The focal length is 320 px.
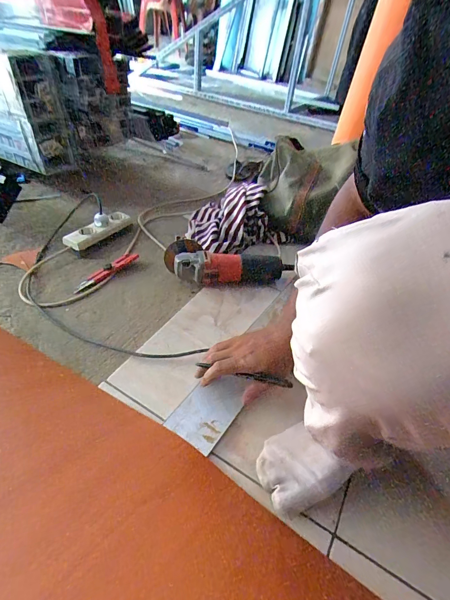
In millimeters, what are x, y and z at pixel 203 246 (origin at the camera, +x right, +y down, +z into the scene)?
(-51, -129, 785)

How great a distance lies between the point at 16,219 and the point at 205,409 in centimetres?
77.9

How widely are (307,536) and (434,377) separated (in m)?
0.382

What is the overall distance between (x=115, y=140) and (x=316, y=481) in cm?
123.7

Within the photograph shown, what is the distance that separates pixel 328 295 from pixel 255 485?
1.231 ft

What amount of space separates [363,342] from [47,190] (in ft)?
3.741

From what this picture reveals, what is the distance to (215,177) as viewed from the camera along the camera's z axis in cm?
134.6

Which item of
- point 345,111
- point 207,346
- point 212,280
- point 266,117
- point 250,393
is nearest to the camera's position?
point 250,393

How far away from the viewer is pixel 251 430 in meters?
0.495

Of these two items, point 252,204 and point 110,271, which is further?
point 252,204

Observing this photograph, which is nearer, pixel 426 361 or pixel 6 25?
pixel 426 361

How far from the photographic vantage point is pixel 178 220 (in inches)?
40.04

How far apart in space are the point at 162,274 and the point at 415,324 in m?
0.678

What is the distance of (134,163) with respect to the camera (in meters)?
1.338

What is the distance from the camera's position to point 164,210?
1030mm

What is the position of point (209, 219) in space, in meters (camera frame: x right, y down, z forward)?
(-0.044, -0.238, 0.959)

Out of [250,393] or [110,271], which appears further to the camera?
[110,271]

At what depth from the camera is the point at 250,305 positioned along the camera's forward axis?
0.719 metres

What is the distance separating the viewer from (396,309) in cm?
14.8

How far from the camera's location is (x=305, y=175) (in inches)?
35.60

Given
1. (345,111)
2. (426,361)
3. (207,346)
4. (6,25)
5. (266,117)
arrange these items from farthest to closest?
(266,117) → (345,111) → (6,25) → (207,346) → (426,361)

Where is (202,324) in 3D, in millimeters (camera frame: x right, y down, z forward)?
(-45, 49, 650)

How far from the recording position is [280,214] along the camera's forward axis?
87.9cm
